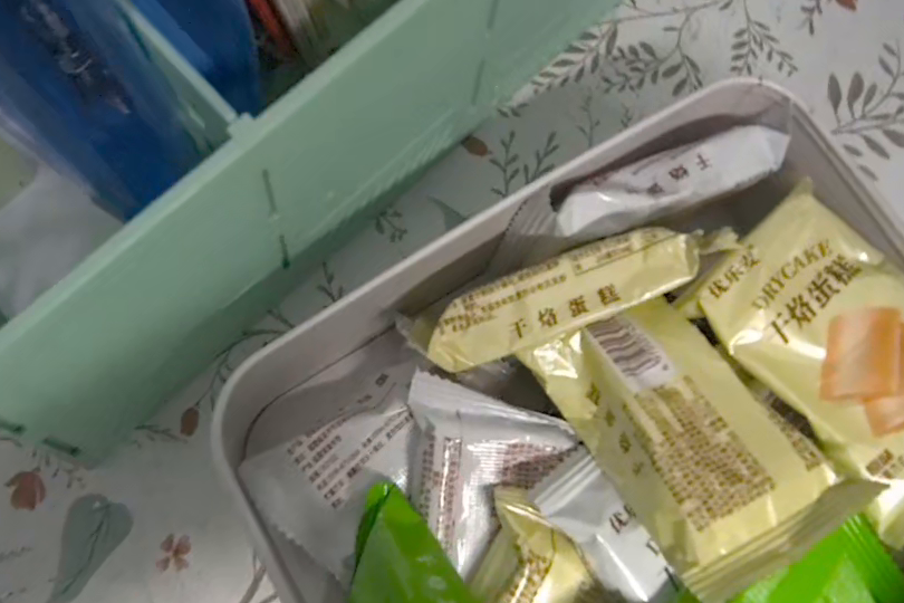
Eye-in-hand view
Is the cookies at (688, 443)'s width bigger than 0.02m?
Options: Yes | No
Yes
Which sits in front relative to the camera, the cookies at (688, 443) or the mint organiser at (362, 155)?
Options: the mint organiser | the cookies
the cookies
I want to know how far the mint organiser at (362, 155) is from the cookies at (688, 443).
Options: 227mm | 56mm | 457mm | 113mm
113mm
